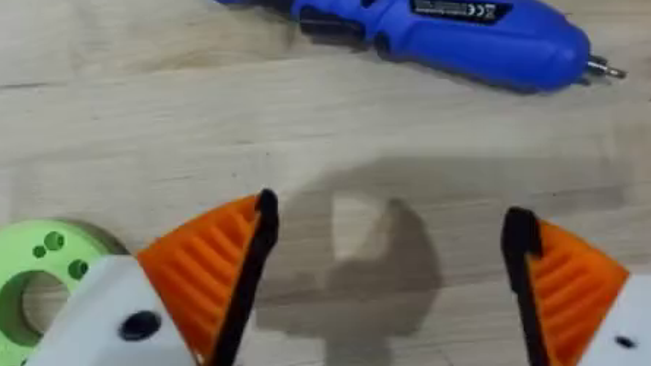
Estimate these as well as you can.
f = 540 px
[INFO] viewer distance to the screwdriver @ (x=394, y=6) (inches): 10.5
[INFO] est. distance the surface at (x=335, y=183) to the screwdriver @ (x=394, y=6) (inches): 3.9
[INFO] range the surface at (x=217, y=186) to the surface at (x=180, y=179) (inches): 0.8
[INFO] spatial distance the surface at (x=446, y=270) to the surface at (x=505, y=150) (inches): 3.0
[INFO] the surface at (x=335, y=183) z-depth (inches): 11.8
[INFO] spatial distance the surface at (x=135, y=49) to the surface at (x=220, y=46) (inches): 1.9
